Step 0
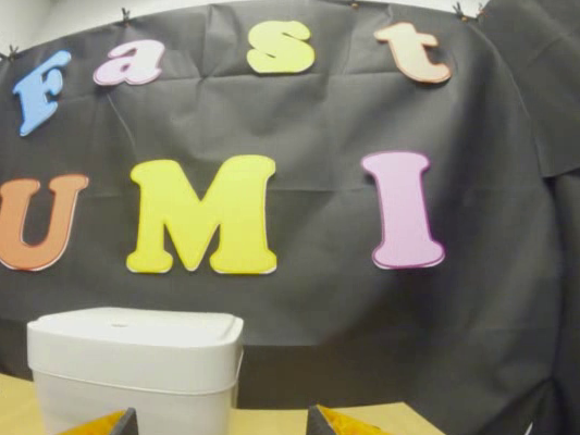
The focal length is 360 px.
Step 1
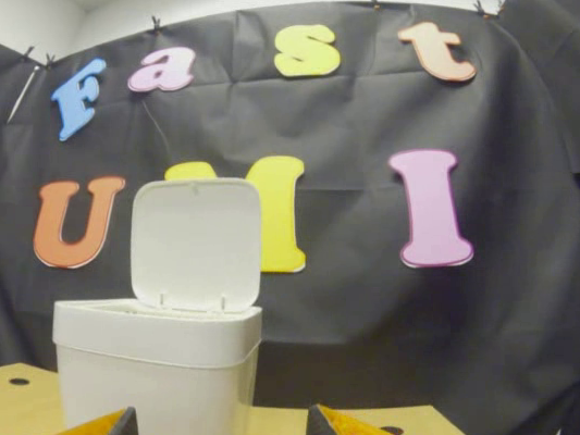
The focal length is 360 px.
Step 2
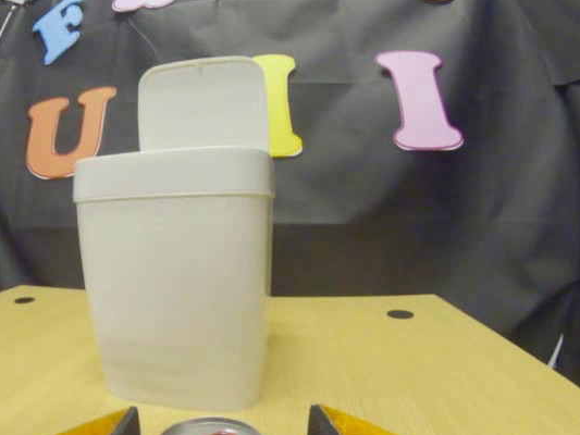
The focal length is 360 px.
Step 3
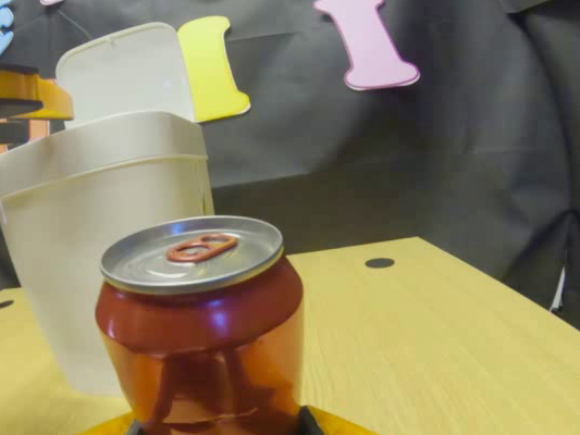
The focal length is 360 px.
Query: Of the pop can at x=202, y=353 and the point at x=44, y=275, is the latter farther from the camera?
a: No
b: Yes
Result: b: Yes
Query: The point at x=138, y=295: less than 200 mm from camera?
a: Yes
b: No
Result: a: Yes
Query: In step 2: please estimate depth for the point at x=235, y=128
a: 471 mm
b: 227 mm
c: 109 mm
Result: a: 471 mm
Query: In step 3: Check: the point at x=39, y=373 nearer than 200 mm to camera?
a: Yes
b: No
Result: b: No
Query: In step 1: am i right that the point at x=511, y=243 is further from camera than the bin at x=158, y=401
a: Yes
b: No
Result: a: Yes
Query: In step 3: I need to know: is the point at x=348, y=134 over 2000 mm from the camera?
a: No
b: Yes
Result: a: No
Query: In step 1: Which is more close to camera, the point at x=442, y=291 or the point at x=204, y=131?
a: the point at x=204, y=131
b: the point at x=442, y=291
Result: b: the point at x=442, y=291
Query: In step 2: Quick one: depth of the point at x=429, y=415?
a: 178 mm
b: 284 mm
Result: b: 284 mm
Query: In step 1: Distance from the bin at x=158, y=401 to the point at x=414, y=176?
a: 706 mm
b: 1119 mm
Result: a: 706 mm
